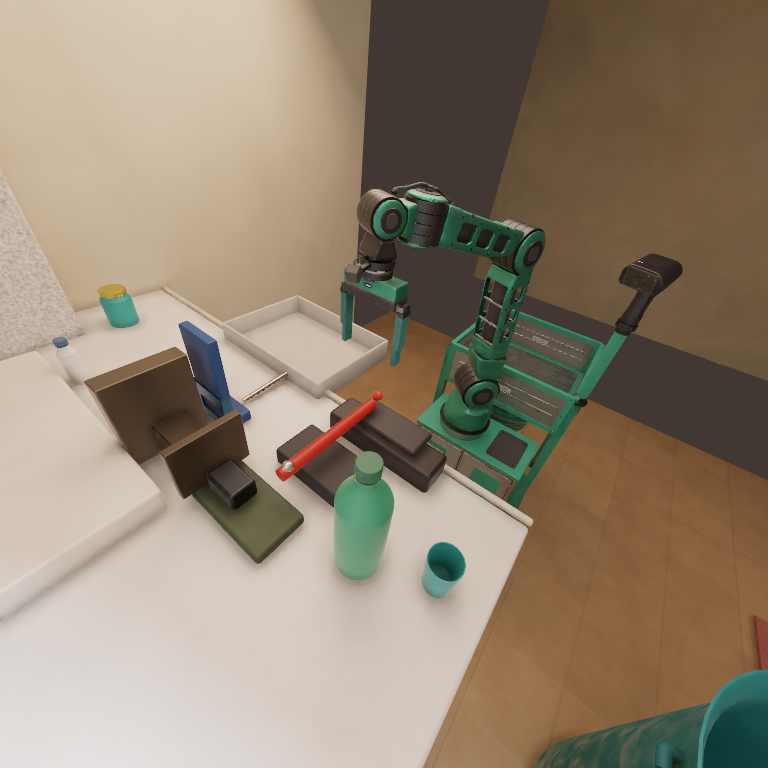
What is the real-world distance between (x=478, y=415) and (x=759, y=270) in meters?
3.662

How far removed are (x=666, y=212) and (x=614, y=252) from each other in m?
0.494

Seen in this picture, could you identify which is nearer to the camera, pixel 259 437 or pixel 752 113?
pixel 259 437

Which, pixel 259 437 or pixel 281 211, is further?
pixel 281 211

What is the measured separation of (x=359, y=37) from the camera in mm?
1645

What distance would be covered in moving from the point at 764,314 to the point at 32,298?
16.234 feet

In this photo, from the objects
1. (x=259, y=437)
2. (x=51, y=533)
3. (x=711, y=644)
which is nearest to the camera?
(x=51, y=533)

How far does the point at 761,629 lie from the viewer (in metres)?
1.533

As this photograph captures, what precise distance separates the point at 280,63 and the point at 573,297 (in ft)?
12.060

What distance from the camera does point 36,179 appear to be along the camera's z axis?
102.8 cm

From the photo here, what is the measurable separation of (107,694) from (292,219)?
6.132 feet

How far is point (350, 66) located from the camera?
1677 millimetres

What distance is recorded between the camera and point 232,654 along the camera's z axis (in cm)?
54.8

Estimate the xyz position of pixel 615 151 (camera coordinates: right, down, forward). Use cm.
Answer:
(216.5, -217.4, 318.8)

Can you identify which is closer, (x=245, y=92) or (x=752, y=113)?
(x=245, y=92)

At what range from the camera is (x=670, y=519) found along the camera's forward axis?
195.3cm

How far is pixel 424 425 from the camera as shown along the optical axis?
1.247 m

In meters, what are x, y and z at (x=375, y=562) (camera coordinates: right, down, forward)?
(-0.015, 0.325, 0.622)

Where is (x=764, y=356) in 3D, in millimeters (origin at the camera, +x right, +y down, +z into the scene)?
(3579, -259, 3207)

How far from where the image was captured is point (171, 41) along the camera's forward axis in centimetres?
112.6

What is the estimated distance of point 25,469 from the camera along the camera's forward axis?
0.691m

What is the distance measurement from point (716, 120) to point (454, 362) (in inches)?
136.54

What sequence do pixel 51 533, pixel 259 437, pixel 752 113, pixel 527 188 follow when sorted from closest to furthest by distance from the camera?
pixel 51 533, pixel 259 437, pixel 752 113, pixel 527 188
